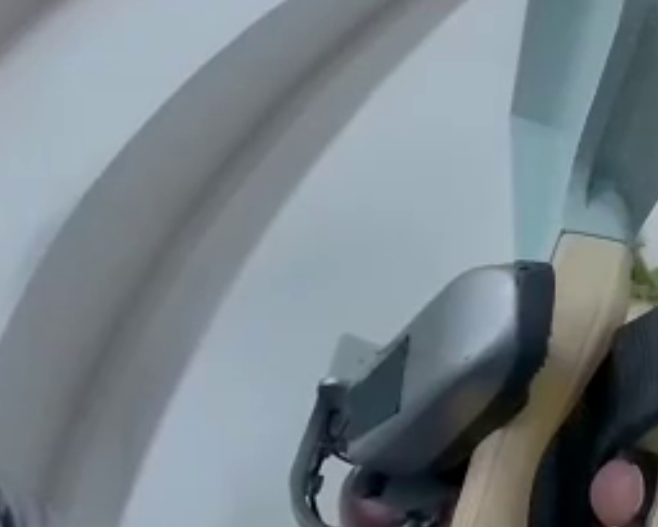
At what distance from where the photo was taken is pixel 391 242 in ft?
1.72

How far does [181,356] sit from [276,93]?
0.48m

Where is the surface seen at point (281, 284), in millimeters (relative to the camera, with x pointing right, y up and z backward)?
(-62, -26, -530)

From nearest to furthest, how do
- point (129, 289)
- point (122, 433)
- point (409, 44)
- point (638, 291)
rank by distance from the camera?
point (638, 291) < point (122, 433) < point (129, 289) < point (409, 44)

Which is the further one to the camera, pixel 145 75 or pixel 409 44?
pixel 409 44

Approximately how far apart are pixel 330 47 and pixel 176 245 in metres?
0.50

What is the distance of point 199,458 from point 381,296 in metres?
0.29

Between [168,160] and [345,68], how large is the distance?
1.281 feet

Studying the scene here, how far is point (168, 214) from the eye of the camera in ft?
2.00

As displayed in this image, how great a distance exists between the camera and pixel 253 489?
1.305ft

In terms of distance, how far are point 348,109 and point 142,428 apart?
1.908 ft

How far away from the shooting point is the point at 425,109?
0.66m

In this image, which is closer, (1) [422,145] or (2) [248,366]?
(2) [248,366]

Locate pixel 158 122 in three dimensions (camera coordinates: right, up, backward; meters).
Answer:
(-0.232, 0.193, -0.550)

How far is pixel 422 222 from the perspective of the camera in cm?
53.1

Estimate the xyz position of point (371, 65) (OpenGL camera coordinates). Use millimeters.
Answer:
(65, 389, -771)

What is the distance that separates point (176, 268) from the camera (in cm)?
59.2

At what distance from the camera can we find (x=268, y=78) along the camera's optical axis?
0.70 m

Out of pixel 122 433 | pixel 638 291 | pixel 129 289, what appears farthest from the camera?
pixel 129 289

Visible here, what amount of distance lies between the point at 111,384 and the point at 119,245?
7.22 inches

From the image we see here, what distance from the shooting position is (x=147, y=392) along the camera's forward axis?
1.639ft

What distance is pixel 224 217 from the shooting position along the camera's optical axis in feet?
2.04

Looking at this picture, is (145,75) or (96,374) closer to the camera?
(96,374)
